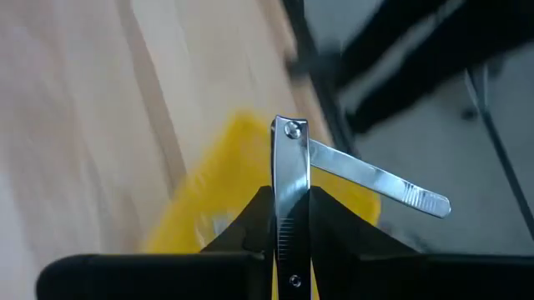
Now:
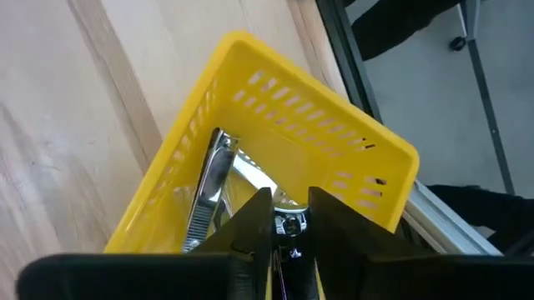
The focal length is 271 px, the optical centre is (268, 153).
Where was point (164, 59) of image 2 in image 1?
[194, 126]
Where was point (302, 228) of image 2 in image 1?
moved
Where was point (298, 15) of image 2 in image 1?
[293, 100]
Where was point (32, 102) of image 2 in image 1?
[106, 149]
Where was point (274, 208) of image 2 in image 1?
on the gripper
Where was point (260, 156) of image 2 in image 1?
hidden
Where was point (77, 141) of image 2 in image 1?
[128, 177]
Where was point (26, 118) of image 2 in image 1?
[99, 159]
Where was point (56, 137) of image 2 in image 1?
[115, 173]
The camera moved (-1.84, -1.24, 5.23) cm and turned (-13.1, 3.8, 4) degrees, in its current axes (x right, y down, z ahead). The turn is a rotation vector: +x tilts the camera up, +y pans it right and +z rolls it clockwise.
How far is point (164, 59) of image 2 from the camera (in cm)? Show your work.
Match in image 1: (194, 126)
Lens distortion: small
Without the rotation = (194, 126) rotated by (13.1, -3.8, -4) degrees = (166, 66)
Parallax in y = 66 - 59 = 7 px, too small to triangulate
Estimated depth ~ 14.8 cm
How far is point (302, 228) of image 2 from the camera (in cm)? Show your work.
Match in image 1: it moved, so can't triangulate
Estimated depth ~ 9.2 cm
